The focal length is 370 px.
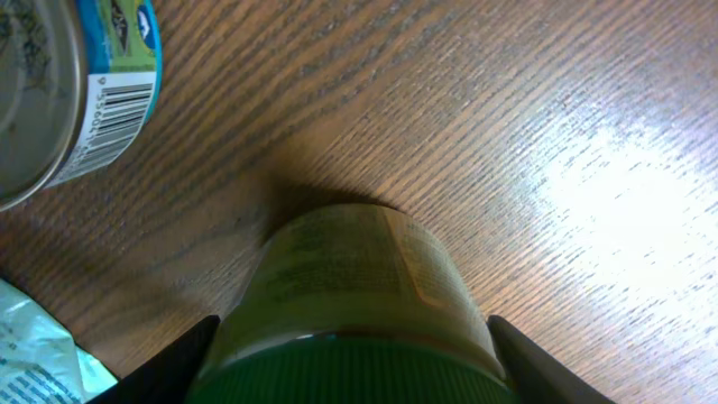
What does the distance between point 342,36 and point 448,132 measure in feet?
0.13

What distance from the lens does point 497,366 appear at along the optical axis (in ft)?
0.23

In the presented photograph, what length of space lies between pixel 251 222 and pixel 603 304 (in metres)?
0.12

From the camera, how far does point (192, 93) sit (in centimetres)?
10.2

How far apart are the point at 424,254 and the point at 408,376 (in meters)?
0.04

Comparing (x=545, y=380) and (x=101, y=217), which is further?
(x=101, y=217)

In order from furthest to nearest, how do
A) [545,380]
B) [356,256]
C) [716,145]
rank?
[716,145]
[356,256]
[545,380]

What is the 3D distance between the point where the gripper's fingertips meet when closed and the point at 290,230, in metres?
0.03

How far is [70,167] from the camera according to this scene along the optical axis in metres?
0.08

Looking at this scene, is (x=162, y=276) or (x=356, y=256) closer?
(x=356, y=256)

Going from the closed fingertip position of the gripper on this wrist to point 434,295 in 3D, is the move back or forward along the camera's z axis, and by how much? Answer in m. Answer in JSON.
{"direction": "back", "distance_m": 0.018}

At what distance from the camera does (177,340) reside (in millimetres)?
77

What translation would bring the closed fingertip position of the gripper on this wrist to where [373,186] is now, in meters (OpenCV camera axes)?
(0.005, -0.039, 0.017)

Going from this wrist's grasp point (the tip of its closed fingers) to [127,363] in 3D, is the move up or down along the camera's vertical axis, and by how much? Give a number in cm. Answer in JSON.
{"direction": "down", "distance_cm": 2.5}

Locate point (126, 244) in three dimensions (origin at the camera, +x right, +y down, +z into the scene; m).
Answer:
(-0.074, 0.014, 0.117)

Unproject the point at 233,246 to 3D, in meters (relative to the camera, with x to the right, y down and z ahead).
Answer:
(-0.039, 0.015, 0.118)

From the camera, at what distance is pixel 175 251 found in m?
0.12

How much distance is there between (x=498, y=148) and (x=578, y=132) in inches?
0.93

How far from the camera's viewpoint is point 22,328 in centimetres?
12.0

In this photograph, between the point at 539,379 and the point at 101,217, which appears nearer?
the point at 539,379

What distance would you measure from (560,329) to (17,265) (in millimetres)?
188

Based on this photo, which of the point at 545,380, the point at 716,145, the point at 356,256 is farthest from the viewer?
the point at 716,145

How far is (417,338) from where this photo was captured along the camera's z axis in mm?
63

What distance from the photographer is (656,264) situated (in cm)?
12.2

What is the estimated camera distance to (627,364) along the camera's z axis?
0.447 feet

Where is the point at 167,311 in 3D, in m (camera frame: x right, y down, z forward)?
(-0.066, 0.039, 0.126)
